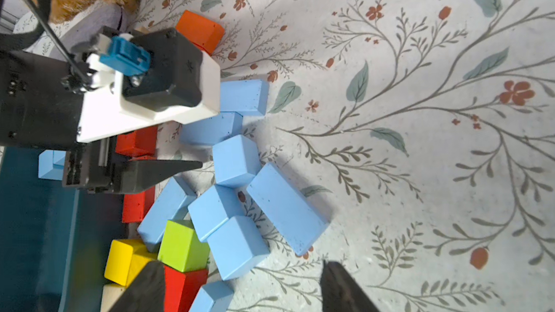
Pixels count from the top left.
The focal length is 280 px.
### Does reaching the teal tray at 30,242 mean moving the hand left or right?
Pretty sure it's left.

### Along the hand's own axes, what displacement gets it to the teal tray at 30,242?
It's 10.2 inches to the left, 7.5 inches down and 7.0 inches forward in the gripper's frame.

